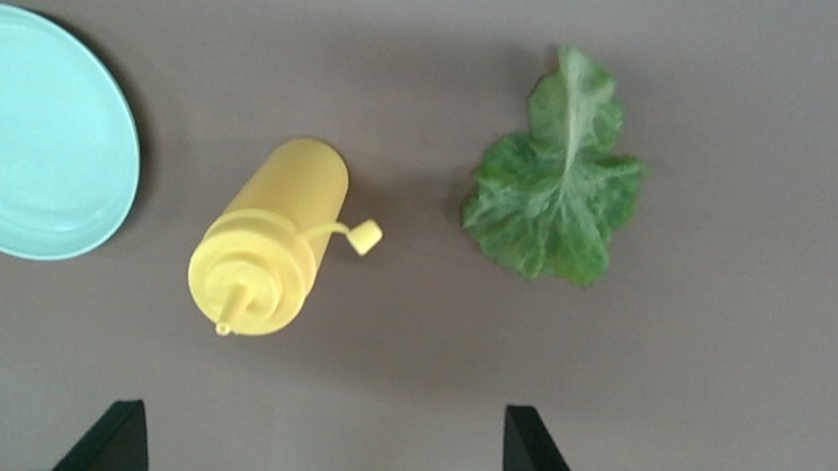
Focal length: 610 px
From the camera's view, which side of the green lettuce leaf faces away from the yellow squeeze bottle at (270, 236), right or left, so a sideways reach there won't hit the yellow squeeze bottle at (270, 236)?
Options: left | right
right
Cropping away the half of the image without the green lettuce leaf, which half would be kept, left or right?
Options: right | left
right
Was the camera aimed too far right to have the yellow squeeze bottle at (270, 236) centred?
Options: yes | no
yes
